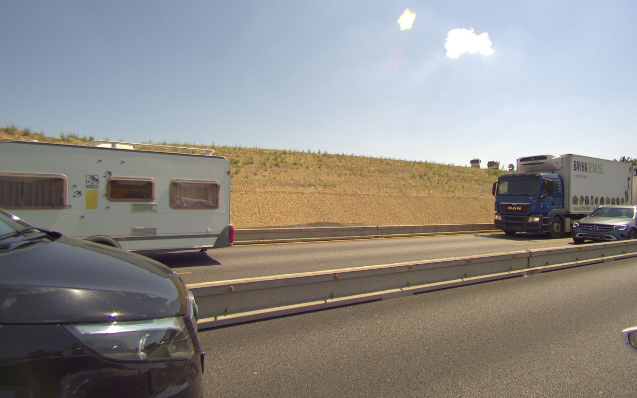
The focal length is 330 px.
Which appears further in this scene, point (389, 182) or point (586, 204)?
point (389, 182)

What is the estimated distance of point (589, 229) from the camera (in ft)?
43.8

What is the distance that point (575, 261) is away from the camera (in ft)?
27.5

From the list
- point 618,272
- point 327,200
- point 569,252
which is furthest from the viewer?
point 327,200

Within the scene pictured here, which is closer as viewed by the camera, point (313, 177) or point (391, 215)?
point (391, 215)

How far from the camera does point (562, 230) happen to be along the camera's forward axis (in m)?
16.3

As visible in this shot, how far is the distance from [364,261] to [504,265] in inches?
120

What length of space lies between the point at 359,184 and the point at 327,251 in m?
41.6

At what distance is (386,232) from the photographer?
47.6 ft

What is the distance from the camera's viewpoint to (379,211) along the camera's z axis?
44633 millimetres

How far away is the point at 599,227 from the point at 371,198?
34.4m

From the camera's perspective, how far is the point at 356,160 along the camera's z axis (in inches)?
2551

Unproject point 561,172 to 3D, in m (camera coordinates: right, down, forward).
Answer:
(12.15, -1.38, 16.52)

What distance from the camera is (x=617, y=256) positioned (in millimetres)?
9666

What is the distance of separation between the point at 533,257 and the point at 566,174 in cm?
1190

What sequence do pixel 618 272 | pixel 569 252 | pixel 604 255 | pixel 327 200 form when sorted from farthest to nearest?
pixel 327 200 > pixel 604 255 > pixel 569 252 > pixel 618 272

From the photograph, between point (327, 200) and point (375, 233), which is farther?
point (327, 200)

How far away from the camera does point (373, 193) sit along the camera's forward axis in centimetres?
4932

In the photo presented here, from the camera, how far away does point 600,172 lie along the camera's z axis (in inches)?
705

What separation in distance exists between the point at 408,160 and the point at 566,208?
6007cm

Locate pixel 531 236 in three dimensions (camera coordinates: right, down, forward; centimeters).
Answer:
(958, 155, 1484)

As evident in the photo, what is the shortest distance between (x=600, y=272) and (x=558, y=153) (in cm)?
1145

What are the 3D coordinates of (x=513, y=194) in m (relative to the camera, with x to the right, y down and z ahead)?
(9.63, -0.35, 16.38)
